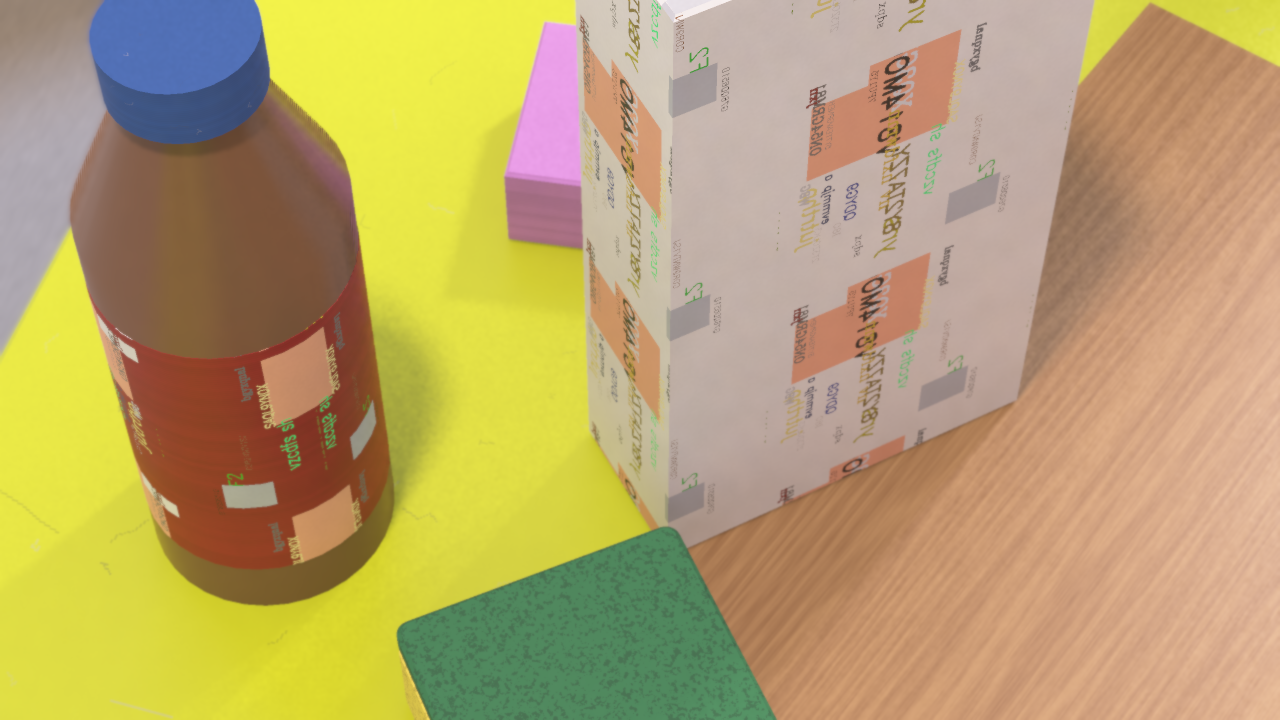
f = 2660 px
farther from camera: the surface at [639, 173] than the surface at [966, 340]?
no
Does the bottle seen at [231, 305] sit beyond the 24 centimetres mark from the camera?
yes
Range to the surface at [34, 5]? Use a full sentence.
The camera is separated from the surface at [34, 5] by 176.8 centimetres.
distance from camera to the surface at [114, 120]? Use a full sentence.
As far as I can tell, the surface at [114, 120] is 47.5 centimetres from the camera.
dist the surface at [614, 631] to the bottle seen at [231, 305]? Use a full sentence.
Going straight from the surface at [614, 631] to the bottle seen at [231, 305] covers 10.6 centimetres.
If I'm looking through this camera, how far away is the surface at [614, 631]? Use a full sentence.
Seen from the camera, the surface at [614, 631] lies at a depth of 53.2 centimetres.
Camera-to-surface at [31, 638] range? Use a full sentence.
The image puts the surface at [31, 638] at a depth of 56.6 centimetres.
